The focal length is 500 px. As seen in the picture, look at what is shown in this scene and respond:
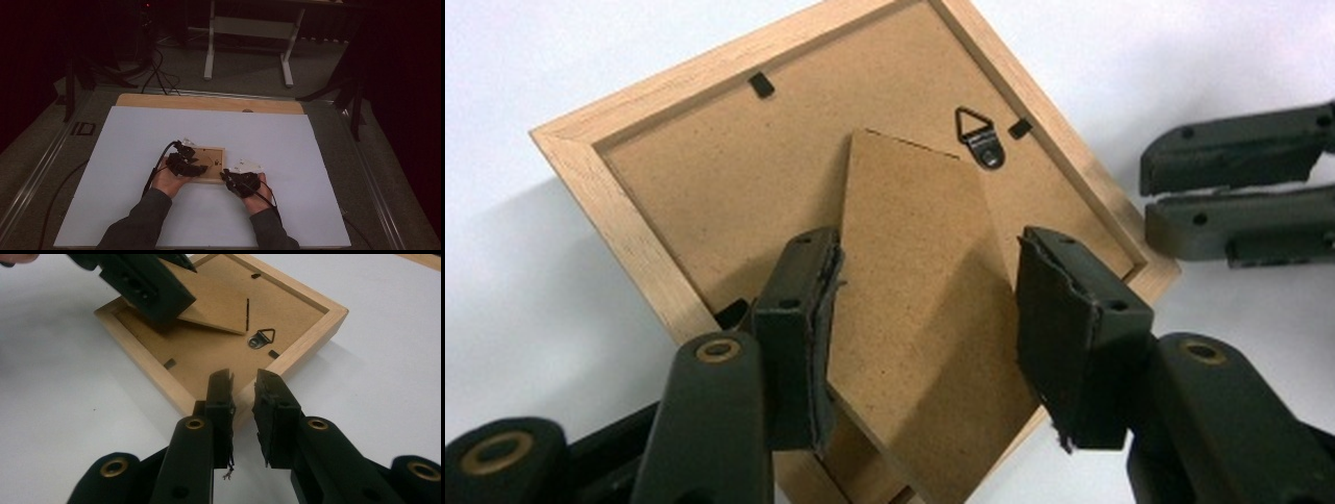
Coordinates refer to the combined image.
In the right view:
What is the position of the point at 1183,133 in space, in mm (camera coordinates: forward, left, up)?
(130, -77, 31)

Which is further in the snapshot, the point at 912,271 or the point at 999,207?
the point at 999,207

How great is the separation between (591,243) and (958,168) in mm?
104

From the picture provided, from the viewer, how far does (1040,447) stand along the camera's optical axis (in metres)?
0.14

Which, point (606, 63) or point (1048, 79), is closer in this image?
point (606, 63)

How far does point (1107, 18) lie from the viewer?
215 mm

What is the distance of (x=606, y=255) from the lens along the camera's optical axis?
139mm

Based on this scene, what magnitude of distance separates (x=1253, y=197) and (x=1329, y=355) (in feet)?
0.34

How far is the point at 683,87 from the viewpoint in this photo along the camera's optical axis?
0.352ft

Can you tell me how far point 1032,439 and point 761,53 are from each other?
12.6 cm

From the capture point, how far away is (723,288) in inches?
4.07

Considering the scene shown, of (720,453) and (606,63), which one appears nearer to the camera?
(720,453)

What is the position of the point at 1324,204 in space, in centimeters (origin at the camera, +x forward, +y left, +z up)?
(11.0, -9.6, 1.0)

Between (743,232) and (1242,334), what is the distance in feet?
0.56

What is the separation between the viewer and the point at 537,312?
0.13m

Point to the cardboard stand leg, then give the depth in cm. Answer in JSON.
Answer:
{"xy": [915, 322], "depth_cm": 8.8}

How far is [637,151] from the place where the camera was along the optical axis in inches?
4.14

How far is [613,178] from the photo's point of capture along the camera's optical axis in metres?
0.10
